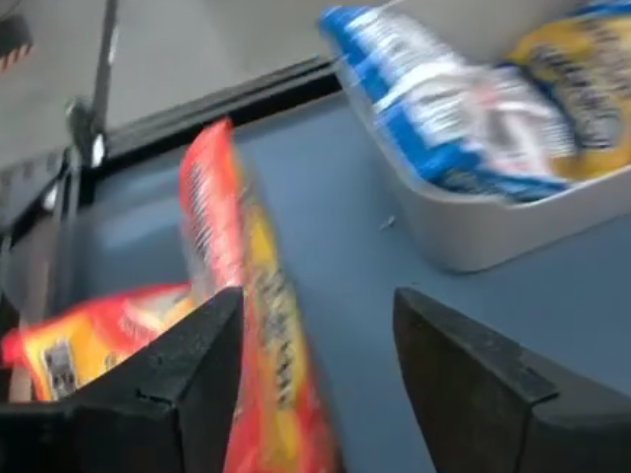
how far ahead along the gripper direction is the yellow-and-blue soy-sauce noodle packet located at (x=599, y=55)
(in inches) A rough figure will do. 7 inches
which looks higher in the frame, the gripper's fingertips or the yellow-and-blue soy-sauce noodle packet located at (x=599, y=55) the yellow-and-blue soy-sauce noodle packet located at (x=599, y=55)
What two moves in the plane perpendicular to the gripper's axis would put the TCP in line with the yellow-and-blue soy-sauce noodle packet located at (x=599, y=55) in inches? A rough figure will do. right: 6 inches, then up: 2 inches
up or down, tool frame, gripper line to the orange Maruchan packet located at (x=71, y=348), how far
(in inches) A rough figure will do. down: 3 inches
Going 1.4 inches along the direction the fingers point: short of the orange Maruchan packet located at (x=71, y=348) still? yes
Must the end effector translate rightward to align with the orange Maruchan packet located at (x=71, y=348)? no
